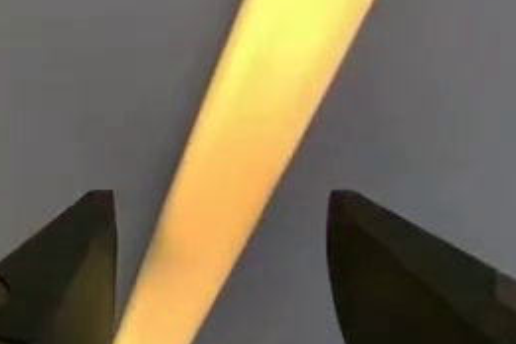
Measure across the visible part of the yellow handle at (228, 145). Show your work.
Actual size ≈ 1.8 cm
Edge pixels: (192, 128), (283, 172)
Size in pixels = √((283 - 192)² + (172 - 128)²) = 101 px
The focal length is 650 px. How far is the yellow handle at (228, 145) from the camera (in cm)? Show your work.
Depth = focal length × actual size / size in pixels = 650 × 1.8 / 101 = 11.6 cm
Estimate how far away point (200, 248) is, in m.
0.115
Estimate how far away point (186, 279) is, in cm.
11.6
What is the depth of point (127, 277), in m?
0.122
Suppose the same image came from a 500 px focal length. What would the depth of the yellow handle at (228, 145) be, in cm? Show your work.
Depth = focal length × actual size / size in pixels = 500 × 1.8 / 101 = 8.9 cm
